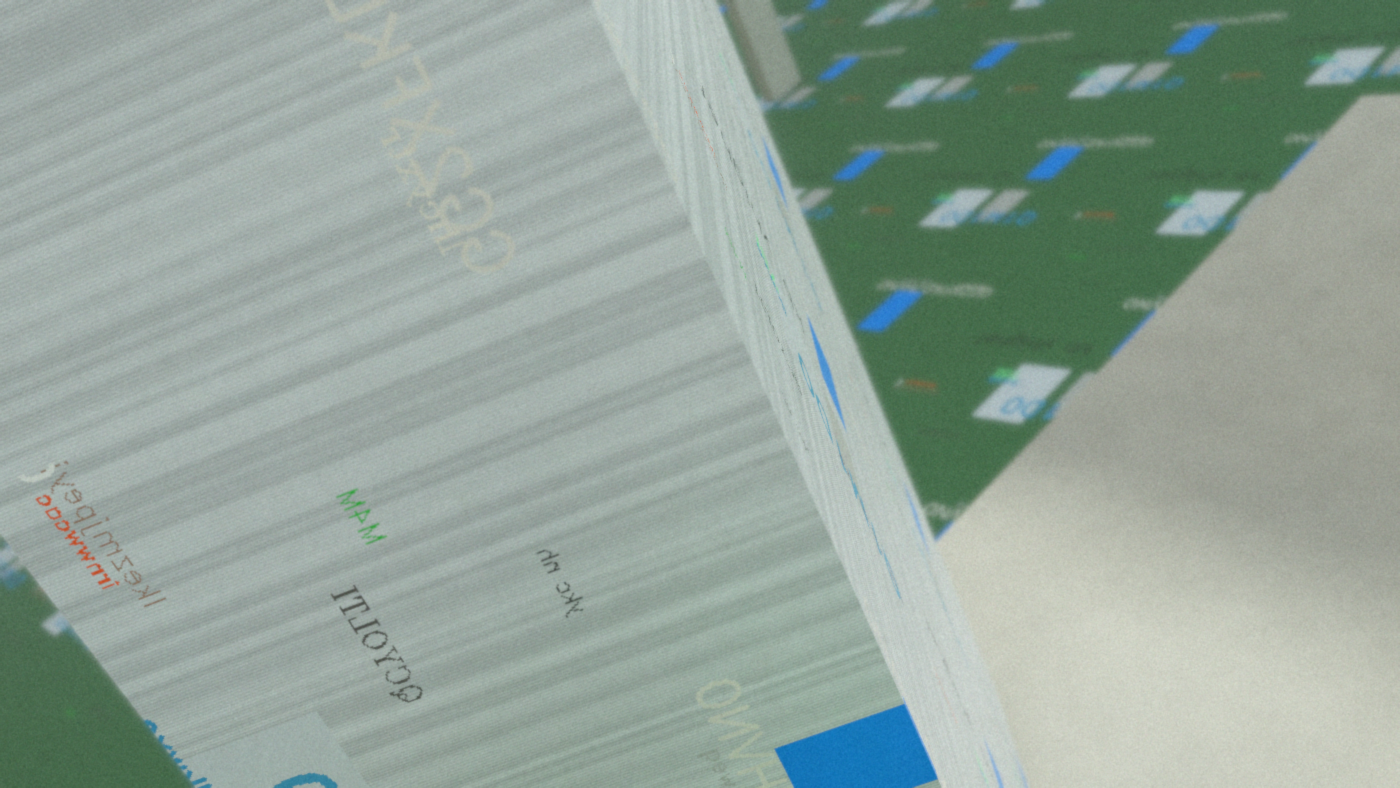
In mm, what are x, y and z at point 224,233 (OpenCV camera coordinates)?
(-32, -11, 98)

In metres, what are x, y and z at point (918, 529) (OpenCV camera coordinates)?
(0.041, 0.025, 0.272)

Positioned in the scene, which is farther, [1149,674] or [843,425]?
[1149,674]

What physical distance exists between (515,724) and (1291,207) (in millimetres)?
455

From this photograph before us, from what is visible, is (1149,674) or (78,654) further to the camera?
(78,654)

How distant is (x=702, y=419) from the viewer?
10.6cm

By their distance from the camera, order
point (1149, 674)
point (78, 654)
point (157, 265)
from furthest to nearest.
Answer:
point (78, 654)
point (1149, 674)
point (157, 265)

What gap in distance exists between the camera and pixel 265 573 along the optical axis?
0.110 m

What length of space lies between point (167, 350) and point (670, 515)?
38 millimetres

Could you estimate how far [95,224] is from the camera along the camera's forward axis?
0.318ft

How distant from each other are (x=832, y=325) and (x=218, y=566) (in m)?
0.148

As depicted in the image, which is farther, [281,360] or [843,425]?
[843,425]

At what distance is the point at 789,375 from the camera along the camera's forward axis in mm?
129

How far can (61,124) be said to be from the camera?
9.4 centimetres

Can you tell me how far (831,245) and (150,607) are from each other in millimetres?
2089

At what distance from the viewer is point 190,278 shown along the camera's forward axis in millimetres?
99

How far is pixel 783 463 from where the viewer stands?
10.7cm

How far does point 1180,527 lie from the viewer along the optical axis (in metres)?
0.387

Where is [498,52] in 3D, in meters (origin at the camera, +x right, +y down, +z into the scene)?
(-0.013, -0.022, 0.093)

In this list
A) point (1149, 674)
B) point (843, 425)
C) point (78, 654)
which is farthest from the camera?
point (78, 654)

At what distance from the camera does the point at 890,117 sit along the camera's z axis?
253.6 cm

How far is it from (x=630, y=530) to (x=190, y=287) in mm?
36

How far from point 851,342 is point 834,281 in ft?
5.841
